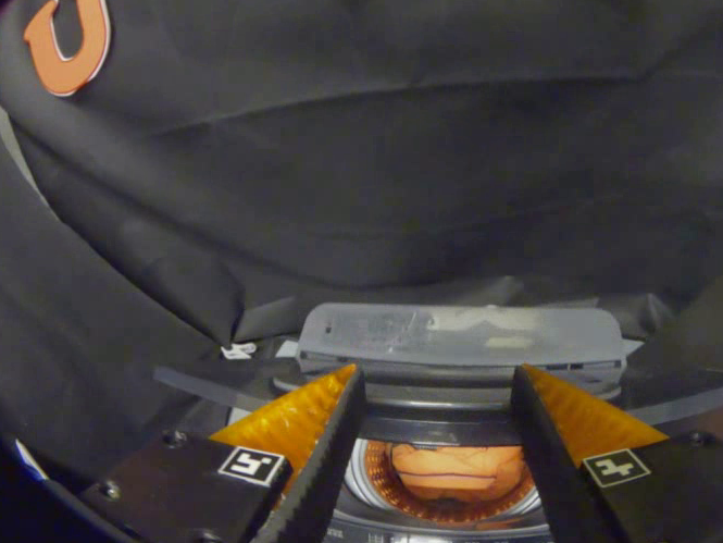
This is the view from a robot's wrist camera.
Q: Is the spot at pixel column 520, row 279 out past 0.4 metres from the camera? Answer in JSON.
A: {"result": true}
